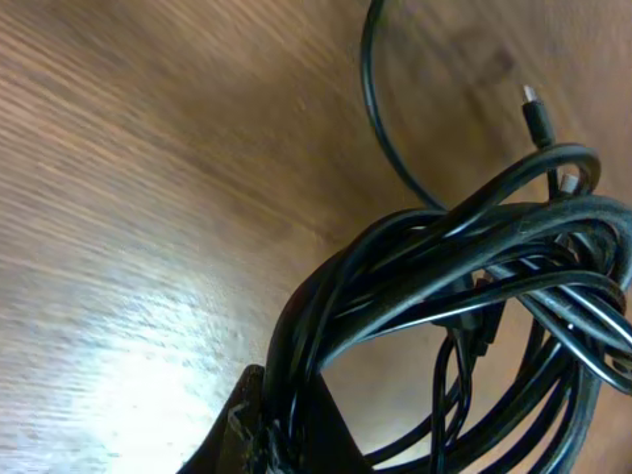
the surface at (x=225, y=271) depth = 5.9 inches
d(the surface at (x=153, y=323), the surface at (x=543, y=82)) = 7.2 inches
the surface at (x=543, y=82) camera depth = 7.3 inches
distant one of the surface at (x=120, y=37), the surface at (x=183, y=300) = the surface at (x=183, y=300)
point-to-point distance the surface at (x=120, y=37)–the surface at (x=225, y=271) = 3.1 inches
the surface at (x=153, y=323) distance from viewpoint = 5.7 inches
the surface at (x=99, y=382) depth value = 5.7 inches
